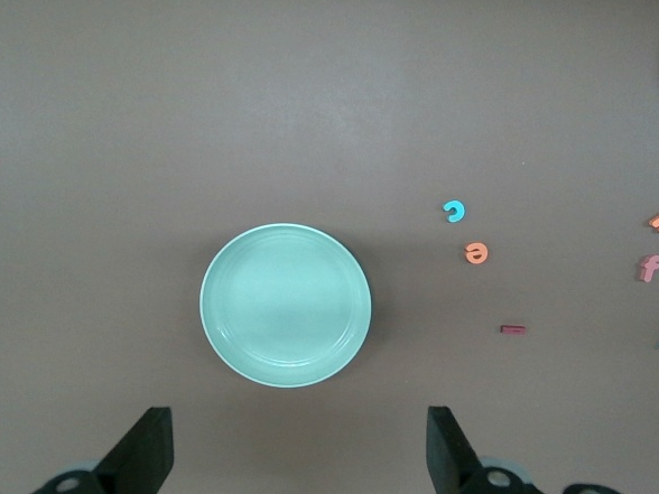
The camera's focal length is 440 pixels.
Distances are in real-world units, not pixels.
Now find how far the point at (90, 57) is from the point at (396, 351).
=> 48.7 cm
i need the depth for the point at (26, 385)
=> 54.7 cm
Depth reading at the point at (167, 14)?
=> 46.9 cm
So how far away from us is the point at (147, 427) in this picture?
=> 13.2 cm
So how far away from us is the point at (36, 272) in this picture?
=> 52.0 cm
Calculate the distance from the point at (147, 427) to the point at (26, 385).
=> 54.5 cm
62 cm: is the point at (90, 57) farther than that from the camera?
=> no
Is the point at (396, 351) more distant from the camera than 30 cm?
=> yes
